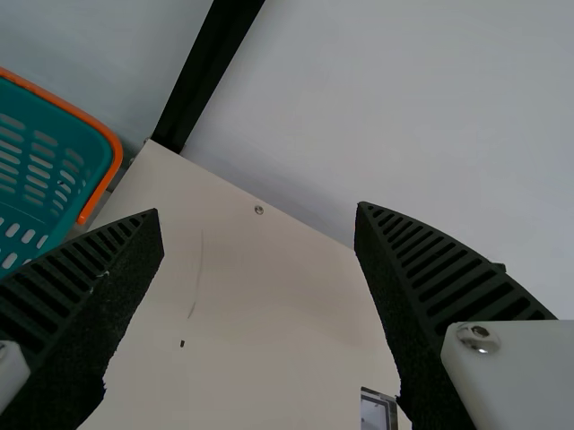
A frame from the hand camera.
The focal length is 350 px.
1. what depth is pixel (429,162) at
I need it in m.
Approximately 0.468 m.
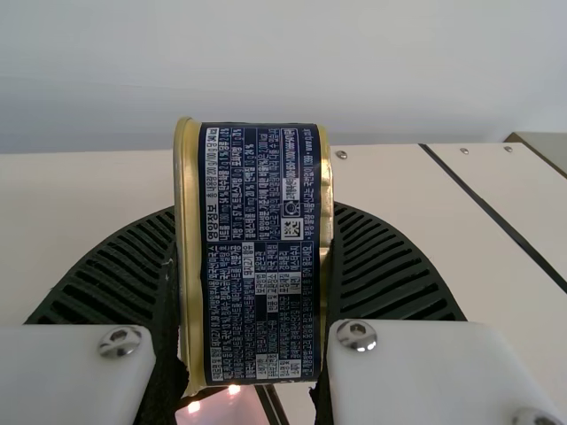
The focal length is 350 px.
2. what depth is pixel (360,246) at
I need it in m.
Approximately 0.105 m.
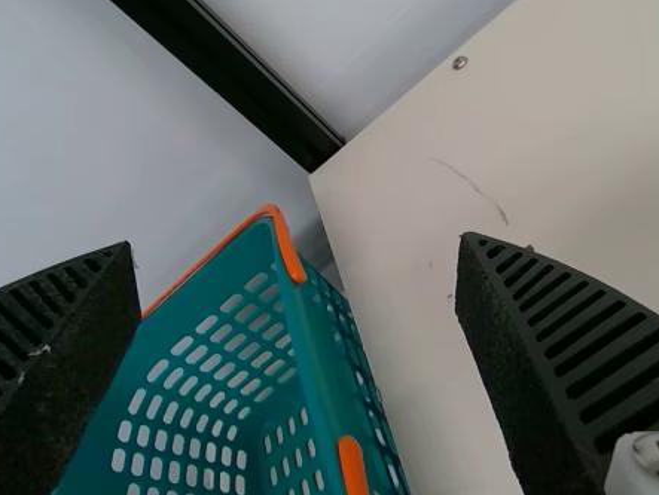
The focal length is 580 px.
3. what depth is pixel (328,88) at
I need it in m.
Approximately 0.541 m.
